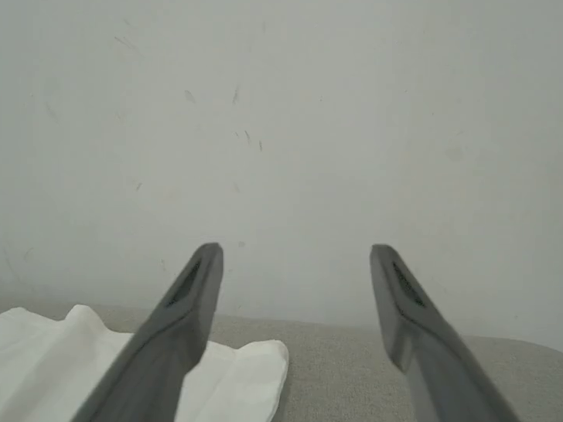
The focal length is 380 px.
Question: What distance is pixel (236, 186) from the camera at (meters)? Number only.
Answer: 0.551

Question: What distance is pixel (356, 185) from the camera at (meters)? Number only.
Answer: 0.529

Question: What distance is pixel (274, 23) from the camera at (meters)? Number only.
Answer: 0.474

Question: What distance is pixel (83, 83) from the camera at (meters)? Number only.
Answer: 0.526

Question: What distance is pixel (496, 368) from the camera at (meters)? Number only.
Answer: 0.385

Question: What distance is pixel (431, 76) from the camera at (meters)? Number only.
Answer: 0.471

